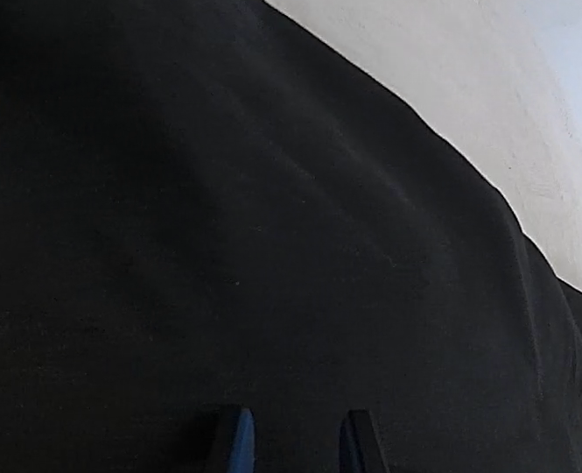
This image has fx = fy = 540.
Is pixel x=286, y=359 located more distant from the camera compared to pixel x=100, y=278? True or false?

true

Is pixel x=410, y=424 located more distant from the camera compared to pixel x=339, y=67? True or false?

false

Is pixel x=6, y=74 located more distant from the camera compared to pixel x=323, y=426? True or false?

false

Find the depth of pixel x=491, y=102. Give it in m.

~0.36 meters

Report the point-to-point distance between pixel x=100, y=278 and pixel x=339, y=67. Give it in m.

~0.12 meters

